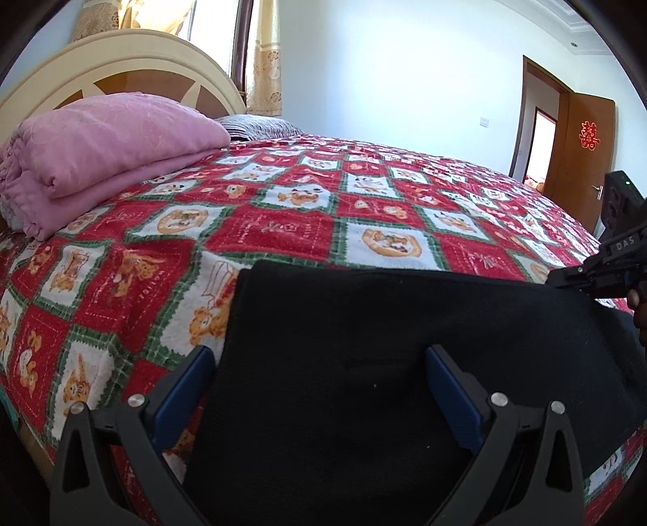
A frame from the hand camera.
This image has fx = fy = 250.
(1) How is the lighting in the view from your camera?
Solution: The room is brightly lit, though the window and the doorway beyond look washed out.
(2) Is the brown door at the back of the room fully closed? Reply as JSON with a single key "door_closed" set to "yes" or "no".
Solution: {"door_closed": "no"}
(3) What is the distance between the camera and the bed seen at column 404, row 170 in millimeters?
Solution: 509
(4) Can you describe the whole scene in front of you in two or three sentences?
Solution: You are in a bedroom, facing a bed with a curved headboard and a patterned cover, with a folded pinkish-purple blanket near the head. A piece of black fabric lies at the near side of the bed, in front of your gripper jaws. Behind the bed are a pale wall, a curtained window and an open brown door.
